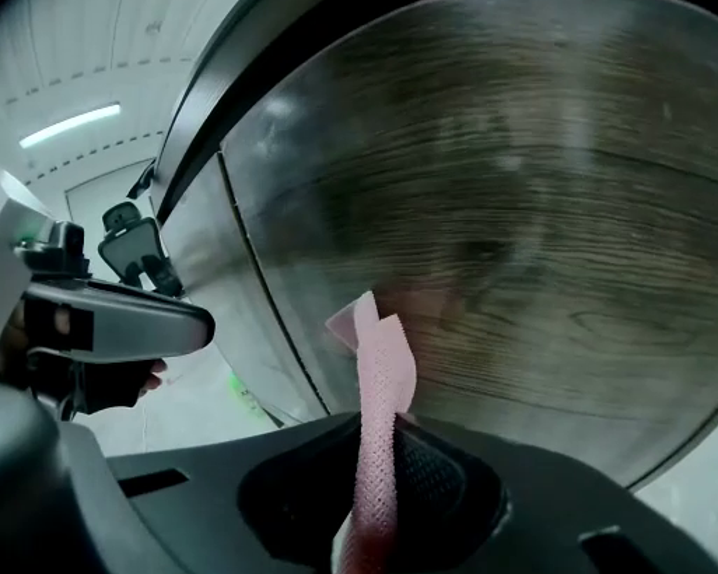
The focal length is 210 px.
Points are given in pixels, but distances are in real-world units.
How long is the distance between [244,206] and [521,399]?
0.777 ft

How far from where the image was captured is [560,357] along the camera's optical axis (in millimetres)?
71

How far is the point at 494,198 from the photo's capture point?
6.7 cm

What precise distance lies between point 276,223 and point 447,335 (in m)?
0.133

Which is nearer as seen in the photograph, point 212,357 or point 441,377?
point 441,377

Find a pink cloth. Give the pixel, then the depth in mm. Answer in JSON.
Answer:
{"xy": [378, 415], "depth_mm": 81}

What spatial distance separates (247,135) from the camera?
12.5 cm

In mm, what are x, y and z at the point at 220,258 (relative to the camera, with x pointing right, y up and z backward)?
(-160, 35, -226)

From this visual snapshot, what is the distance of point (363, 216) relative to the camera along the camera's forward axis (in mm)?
104

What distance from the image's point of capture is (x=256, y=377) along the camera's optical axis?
0.388 metres

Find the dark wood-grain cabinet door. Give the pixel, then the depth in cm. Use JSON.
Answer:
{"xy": [557, 216], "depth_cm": 5.6}

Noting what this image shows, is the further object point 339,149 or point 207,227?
point 207,227

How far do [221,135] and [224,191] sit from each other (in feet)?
0.155

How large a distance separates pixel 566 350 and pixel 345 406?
0.721ft

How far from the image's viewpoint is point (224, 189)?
0.541 feet

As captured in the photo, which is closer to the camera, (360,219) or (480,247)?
(480,247)

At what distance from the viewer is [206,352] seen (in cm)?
121.4

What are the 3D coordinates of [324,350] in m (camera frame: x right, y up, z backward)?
(-0.032, -0.057, -0.186)

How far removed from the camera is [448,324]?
0.334ft
